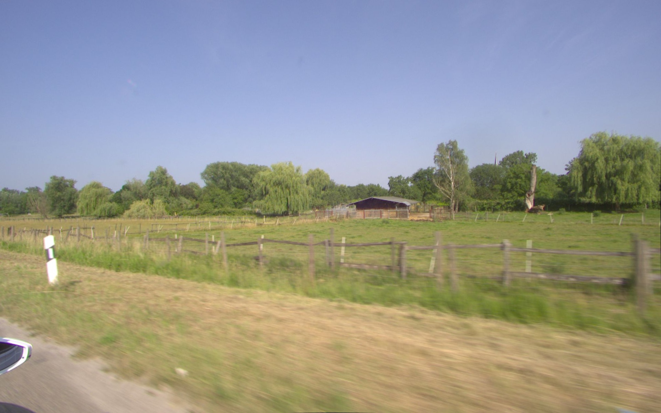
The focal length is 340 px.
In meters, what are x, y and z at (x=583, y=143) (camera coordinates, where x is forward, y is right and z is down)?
(57.57, 43.07, -11.32)

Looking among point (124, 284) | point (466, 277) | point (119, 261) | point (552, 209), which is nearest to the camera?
point (124, 284)

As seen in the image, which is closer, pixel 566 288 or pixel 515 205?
pixel 566 288

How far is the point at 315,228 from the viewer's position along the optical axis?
159ft

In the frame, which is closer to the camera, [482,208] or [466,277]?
[466,277]

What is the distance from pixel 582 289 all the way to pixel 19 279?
12.5 m

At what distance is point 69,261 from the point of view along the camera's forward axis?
13.9 meters

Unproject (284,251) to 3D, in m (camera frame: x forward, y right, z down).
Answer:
(22.45, -3.09, 2.44)

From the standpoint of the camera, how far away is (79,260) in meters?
13.3

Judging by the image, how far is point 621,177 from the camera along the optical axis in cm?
5183

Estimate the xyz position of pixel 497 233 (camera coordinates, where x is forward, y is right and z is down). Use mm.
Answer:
(34279, 16927, 2040)

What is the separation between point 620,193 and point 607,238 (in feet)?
105

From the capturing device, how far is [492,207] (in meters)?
66.8

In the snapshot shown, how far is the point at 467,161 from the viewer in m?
65.7

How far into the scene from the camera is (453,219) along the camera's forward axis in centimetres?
5170

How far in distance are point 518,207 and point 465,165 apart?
12575 millimetres

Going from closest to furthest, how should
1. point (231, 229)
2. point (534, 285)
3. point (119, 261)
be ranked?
point (534, 285) < point (119, 261) < point (231, 229)

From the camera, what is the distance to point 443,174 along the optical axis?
6675 cm

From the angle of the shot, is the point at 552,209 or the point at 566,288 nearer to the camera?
the point at 566,288

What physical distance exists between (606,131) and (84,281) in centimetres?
7193

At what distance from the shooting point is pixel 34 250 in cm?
1630

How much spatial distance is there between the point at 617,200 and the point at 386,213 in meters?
35.7

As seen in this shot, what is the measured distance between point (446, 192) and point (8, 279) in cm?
6827
